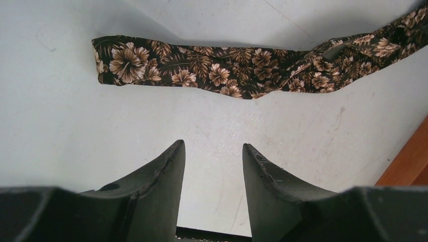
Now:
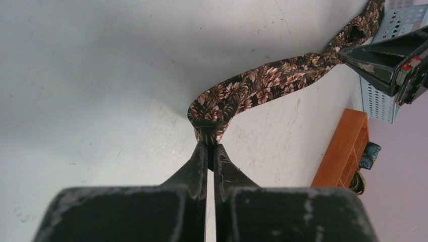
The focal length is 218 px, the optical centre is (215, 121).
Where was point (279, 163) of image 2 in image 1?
[319, 165]
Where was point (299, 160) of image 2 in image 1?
[348, 164]
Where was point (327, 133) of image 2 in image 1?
[396, 138]
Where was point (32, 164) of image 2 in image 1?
[127, 158]
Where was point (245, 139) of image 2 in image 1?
[274, 145]
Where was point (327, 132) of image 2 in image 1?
[395, 137]
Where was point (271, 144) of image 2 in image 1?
[307, 149]
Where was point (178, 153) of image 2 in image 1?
[212, 154]
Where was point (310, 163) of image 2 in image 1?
[367, 168]
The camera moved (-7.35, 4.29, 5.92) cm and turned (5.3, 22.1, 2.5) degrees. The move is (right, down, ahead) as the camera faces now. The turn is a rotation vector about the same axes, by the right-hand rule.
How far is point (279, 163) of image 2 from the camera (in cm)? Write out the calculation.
Match in image 1: (319, 165)
Lens distortion: small
Corrected for the turn = (319, 165) rotated by (-5.3, -22.1, -2.5) degrees = (231, 179)
Disparity in x = 231 - 279 = -48 px
Pixels from centre = 231 - 215 = 16 px
Depth = (focal length * move right - pixels from centre * move ahead) / disparity = (218 * (-7.35) - 16 * 5.92) / (-48) = (-1602.3 - 94.72) / (-48) = -1697.02 / (-48) = 35.4 cm
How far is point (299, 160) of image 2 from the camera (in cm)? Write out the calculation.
Match in image 1: (348, 164)
Lens distortion: small
Corrected for the turn = (348, 164) rotated by (-5.3, -22.1, -2.5) degrees = (254, 175)
Disparity in x = 254 - 299 = -45 px
Pixels from centre = 254 - 215 = 39 px
Depth = (focal length * move right - pixels from centre * move ahead) / disparity = (218 * (-7.35) - 39 * 5.92) / (-45) = (-1602.3 - 230.88) / (-45) = -1833.18 / (-45) = 40.7 cm
